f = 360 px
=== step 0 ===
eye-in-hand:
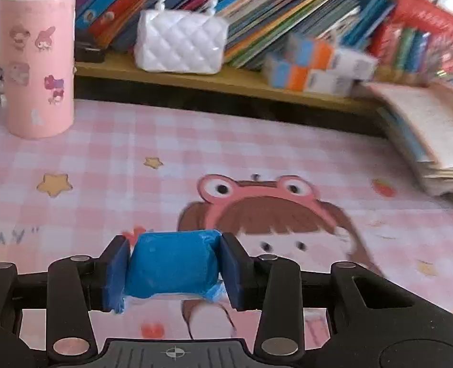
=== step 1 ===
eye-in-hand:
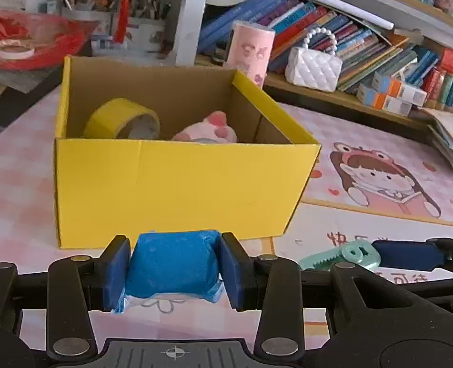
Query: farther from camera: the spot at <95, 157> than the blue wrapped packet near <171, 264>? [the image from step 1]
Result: Yes.
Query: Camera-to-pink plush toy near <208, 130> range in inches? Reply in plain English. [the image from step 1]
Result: The pink plush toy near <208, 130> is at a depth of 16.1in.
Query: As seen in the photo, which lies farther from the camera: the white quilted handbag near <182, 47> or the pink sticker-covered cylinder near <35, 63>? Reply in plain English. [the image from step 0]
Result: Of the white quilted handbag near <182, 47> and the pink sticker-covered cylinder near <35, 63>, the more remote from the camera is the white quilted handbag.
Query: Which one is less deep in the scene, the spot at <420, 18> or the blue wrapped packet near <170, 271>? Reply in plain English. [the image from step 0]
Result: Of the spot at <420, 18> and the blue wrapped packet near <170, 271>, the shallower in depth is the blue wrapped packet near <170, 271>.
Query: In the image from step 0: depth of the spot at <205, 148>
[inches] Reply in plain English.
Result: Along the camera's viewing axis, the spot at <205, 148> is 16.8in out.
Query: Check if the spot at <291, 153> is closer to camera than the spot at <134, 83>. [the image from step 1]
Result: Yes.
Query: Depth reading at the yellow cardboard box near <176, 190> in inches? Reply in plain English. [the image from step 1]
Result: The distance between the lens and the yellow cardboard box near <176, 190> is 11.8in.
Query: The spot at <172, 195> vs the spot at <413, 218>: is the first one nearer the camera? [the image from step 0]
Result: Yes.
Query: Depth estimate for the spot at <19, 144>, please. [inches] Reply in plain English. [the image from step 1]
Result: From the look of it, the spot at <19, 144> is 16.1in from the camera.
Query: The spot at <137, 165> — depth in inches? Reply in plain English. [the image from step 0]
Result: The distance between the lens and the spot at <137, 165> is 14.7in.
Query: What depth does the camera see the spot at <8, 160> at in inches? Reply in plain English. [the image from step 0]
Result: The spot at <8, 160> has a depth from the camera of 12.7in.
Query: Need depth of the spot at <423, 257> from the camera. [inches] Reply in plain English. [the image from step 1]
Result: Along the camera's viewing axis, the spot at <423, 257> is 8.0in out.
